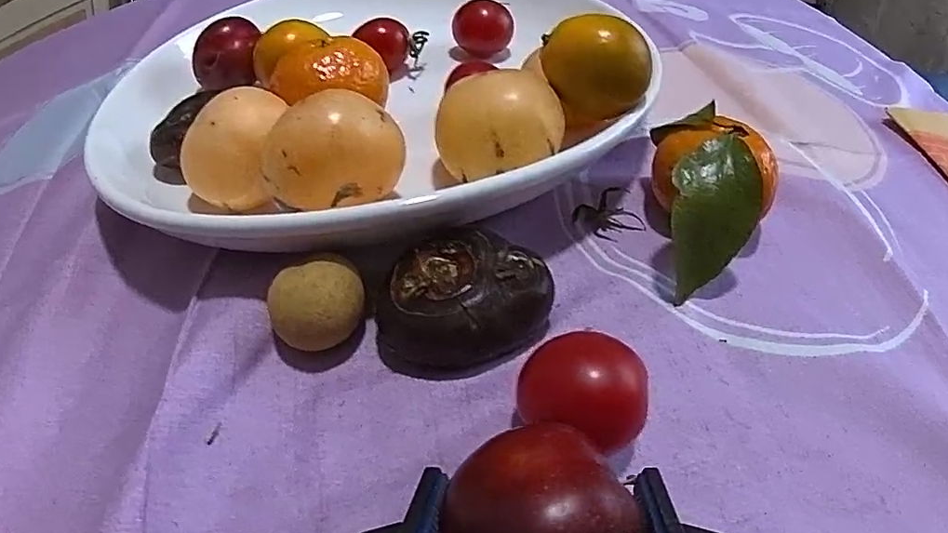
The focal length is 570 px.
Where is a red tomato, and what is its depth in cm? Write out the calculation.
Position in the image: (589, 381)
Endpoints: (526, 363), (646, 409)
Apparent size = √((646 − 526)² + (409 − 363)²) = 129 px
Real size ≈ 3.0 cm
Distance = focal length × real size ÷ apparent size = 570 × 3.0 ÷ 129 = 13.3 cm
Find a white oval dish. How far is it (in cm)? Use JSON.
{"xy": [424, 0], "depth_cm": 29.6}
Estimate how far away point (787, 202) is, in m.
0.219
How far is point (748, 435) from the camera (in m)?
0.148
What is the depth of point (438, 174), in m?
0.198
